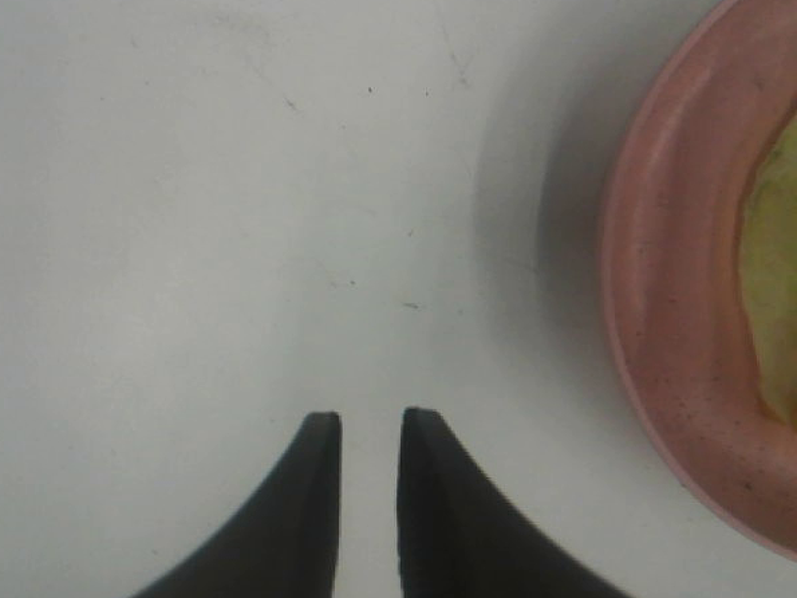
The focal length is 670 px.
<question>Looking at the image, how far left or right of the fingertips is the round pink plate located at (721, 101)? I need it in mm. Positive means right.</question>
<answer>+128</answer>
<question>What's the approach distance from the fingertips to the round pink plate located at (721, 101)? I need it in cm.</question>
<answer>14.3</answer>
